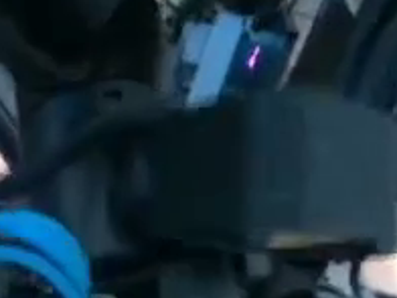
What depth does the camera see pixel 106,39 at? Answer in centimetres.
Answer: About 20cm.
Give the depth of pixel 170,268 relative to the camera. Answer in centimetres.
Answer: About 18cm.
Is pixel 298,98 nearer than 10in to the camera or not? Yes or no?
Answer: Yes.
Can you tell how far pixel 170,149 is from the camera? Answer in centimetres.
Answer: About 18cm.
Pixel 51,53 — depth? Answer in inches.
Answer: About 8in.
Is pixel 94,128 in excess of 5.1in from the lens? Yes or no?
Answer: Yes.
